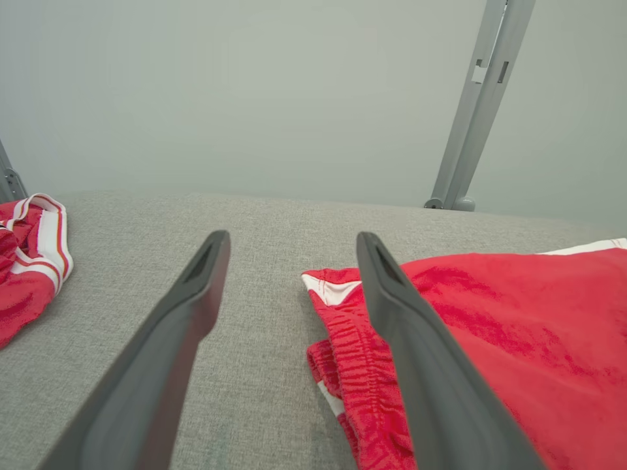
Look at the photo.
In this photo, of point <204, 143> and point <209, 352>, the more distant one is point <204, 143>.
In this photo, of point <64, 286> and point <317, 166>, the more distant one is point <317, 166>.
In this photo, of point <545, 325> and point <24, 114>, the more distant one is point <24, 114>.
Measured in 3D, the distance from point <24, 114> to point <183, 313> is 33.1 in.
